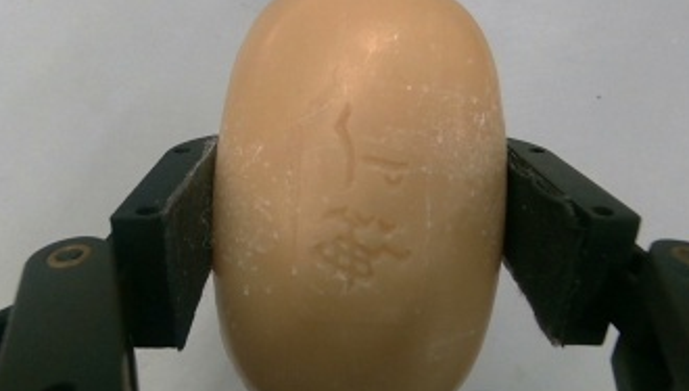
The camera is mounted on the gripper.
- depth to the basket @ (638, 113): No basket visible.
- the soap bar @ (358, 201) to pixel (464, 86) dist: 3.1 cm.
